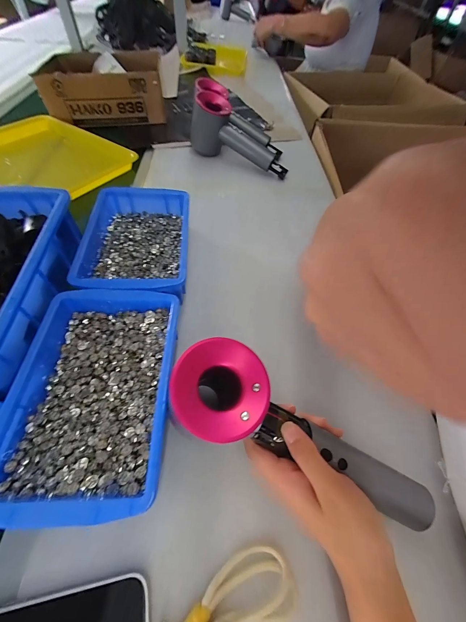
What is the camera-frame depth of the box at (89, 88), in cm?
65.7
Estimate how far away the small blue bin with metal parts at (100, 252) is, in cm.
36.7
